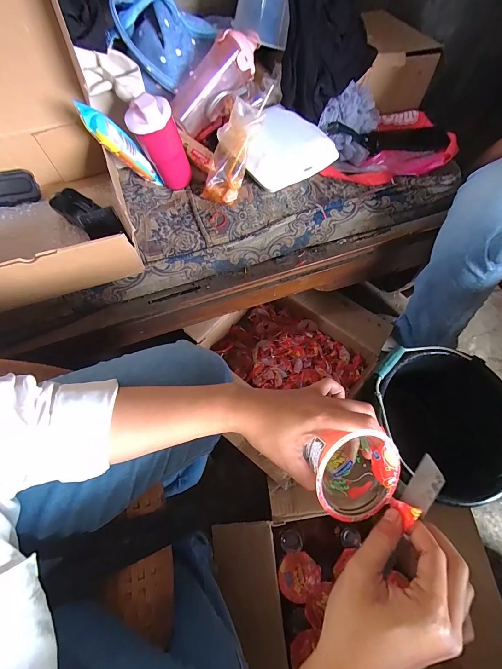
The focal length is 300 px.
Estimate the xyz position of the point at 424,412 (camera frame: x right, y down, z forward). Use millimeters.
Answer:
(362, 163, 622)

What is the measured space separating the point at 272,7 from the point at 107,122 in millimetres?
410

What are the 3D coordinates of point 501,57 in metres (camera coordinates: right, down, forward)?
(0.792, -0.876, 0.944)

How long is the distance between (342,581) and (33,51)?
791 millimetres

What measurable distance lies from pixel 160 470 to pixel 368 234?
0.566 m

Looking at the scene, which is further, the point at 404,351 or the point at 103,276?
the point at 404,351

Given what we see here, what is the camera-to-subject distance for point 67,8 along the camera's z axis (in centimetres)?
49.7

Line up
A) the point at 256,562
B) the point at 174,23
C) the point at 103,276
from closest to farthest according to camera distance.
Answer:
the point at 103,276 → the point at 256,562 → the point at 174,23

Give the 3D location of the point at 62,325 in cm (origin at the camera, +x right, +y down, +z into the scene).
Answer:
(-31.9, -1.4, 50.8)

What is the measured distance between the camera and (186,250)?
52.6 centimetres

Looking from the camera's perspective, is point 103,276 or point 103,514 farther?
point 103,276

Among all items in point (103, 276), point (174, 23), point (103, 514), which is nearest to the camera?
point (103, 514)

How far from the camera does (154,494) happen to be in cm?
41.1

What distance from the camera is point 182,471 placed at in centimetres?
54.4

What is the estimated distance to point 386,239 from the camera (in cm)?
60.6

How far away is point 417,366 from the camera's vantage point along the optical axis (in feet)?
2.108

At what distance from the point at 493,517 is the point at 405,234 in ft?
2.179

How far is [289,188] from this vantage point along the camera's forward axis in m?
0.593

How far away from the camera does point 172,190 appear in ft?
1.965

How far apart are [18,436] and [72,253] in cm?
26.1

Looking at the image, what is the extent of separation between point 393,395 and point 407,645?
1.756ft

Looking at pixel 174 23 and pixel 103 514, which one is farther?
pixel 174 23

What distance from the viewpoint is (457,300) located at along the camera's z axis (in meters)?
0.574
